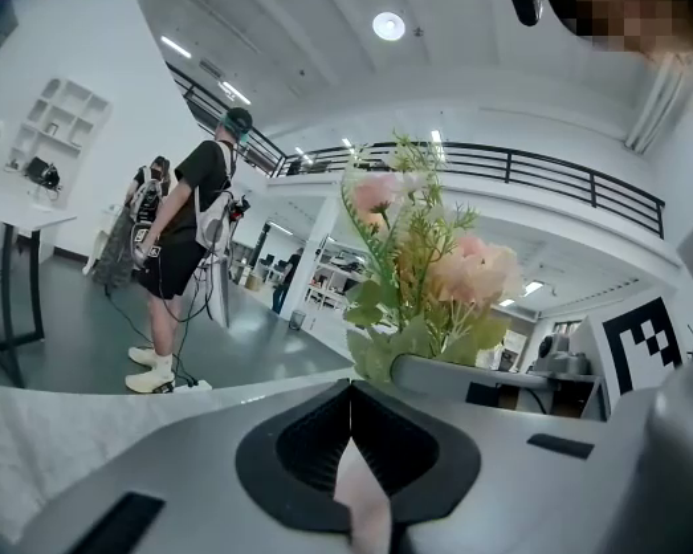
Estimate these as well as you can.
When you look at this picture and think about how far things are from the camera, which would you say is nearer, the surface at x=350, y=111 or the surface at x=415, y=106? -> The surface at x=415, y=106.
What's the camera's distance to the surface at x=453, y=188? -> 2.29 meters.
Checking: how far is the surface at x=195, y=138 from my camera right now? -> 2.02 meters.
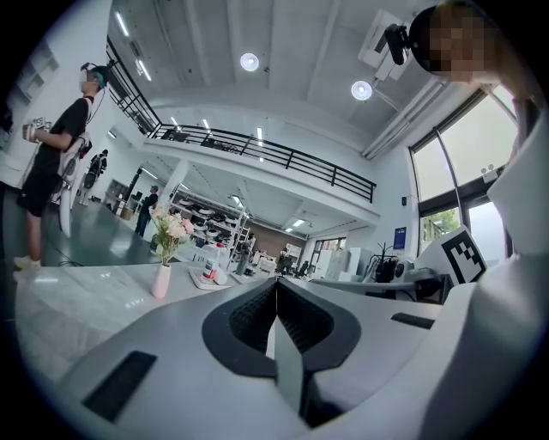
When you look at this picture and think about how far things are from the camera, which would you say is nearer, the surface at x=348, y=229 or the surface at x=374, y=216? -> The surface at x=374, y=216.
What's the camera's distance to the surface at x=233, y=231? -> 2.66 meters.
Checking: how far is the surface at x=318, y=112 from my camera right now? -> 3.52 meters.
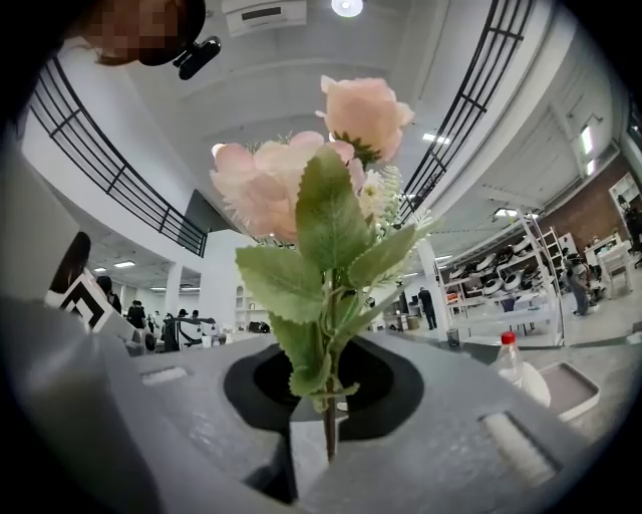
What's the camera's distance to the surface at x=216, y=288? -> 3.38 meters.
Checking: how far is the surface at x=189, y=219 from my camera right now? -> 3.38 meters.
